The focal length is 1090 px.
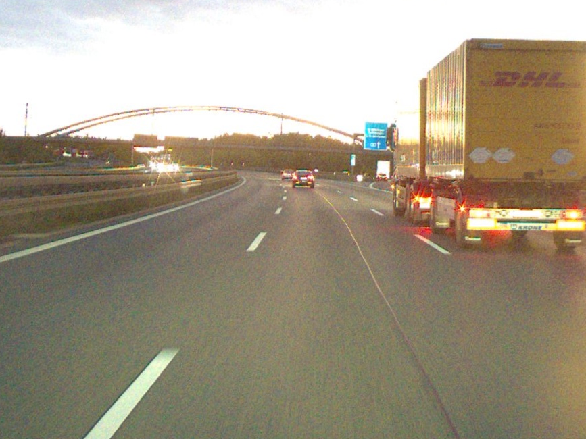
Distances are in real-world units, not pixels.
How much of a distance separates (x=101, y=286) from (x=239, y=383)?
638 cm

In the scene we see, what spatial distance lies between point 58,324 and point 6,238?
36.9 feet

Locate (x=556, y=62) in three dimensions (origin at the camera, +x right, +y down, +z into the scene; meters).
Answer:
(4.86, -2.76, 19.82)

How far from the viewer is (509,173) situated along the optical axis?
1991cm

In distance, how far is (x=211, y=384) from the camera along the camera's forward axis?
25.6 feet

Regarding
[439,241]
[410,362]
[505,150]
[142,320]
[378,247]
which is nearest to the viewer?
[410,362]

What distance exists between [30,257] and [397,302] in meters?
7.79

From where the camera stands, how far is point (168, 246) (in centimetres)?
2106

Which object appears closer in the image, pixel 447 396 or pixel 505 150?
pixel 447 396

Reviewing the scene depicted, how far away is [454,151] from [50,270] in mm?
9932

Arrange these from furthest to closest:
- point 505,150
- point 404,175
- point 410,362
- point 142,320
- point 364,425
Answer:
point 404,175, point 505,150, point 142,320, point 410,362, point 364,425

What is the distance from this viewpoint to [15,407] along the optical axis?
697cm

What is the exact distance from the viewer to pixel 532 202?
21.5m

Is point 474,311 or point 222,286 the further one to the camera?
point 222,286

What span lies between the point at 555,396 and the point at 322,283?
7.39 m

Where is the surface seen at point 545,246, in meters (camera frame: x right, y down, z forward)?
(5.07, 0.52, 21.72)

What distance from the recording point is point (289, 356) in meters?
8.88

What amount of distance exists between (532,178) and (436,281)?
5749mm

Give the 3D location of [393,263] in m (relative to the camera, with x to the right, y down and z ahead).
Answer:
(1.64, 0.68, 17.73)

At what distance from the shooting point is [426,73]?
28689 millimetres

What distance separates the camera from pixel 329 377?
26.3ft

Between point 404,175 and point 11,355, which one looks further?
point 404,175

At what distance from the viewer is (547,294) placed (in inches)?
523
